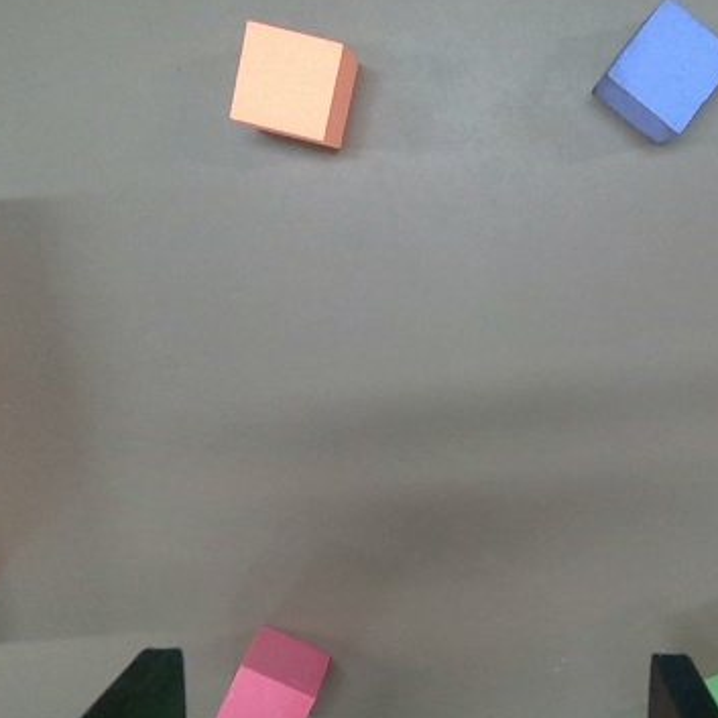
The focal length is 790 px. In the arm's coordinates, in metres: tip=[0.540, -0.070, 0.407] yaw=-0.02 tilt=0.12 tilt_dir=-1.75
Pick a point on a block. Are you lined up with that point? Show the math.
Block: pixel (674, 64)
Spot straight below the gripper: (466, 342)
Offset right in the picture ~ 0.130 m
Offset up in the picture ~ 0.177 m
Picture right, in the arm's axes = (cos(yaw), sin(yaw)) = (cos(-0.02), sin(-0.02)) = (1.000, -0.020)
Picture up, in the arm's axes = (-sin(yaw), cos(yaw)) = (0.020, 1.000)
Move = offset right * picture right + offset up * picture up = 0.130 * (1.000, -0.020) + 0.177 * (0.020, 1.000) = (0.134, 0.174) m
Target = tip + move = (0.540, -0.070) + (0.134, 0.174) = (0.674, 0.104) m
Length of the move = sqrt(0.134**2 + 0.174**2) = 0.220 m
Lined up (within 0.02 m)? 0.220 >= 0.02, so no
